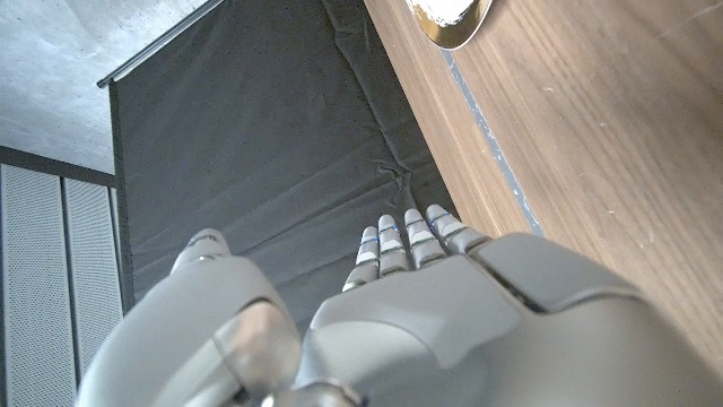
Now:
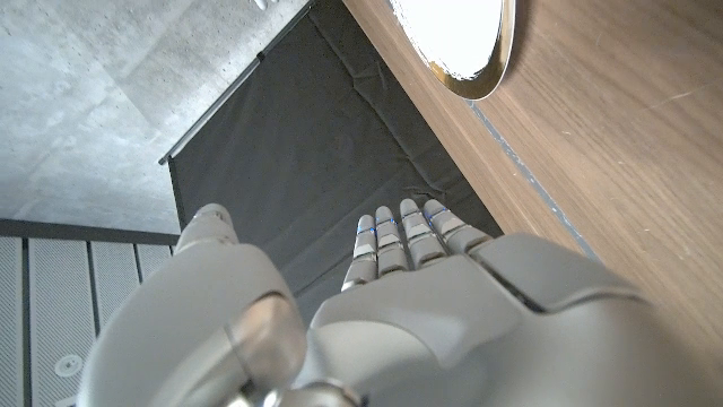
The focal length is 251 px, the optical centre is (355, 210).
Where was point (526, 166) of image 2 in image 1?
[496, 140]
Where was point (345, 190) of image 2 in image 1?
[308, 152]
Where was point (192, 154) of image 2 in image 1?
[140, 82]
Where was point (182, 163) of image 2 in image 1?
[126, 91]
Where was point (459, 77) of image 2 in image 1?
[442, 23]
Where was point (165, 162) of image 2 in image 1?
[105, 85]
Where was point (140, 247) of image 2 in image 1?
[69, 182]
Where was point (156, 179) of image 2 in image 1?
[94, 104]
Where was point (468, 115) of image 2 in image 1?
[446, 80]
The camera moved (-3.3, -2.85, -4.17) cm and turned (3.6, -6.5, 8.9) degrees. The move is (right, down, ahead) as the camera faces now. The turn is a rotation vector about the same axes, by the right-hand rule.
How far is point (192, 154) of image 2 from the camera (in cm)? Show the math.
Same point in image 1: (140, 82)
Lens distortion: small, but non-square pixels can throw off triangulation
Estimated depth: about 97.0 cm
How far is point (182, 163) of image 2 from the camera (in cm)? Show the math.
Same point in image 1: (126, 91)
Lens distortion: small, but non-square pixels can throw off triangulation
Estimated depth: about 98.6 cm
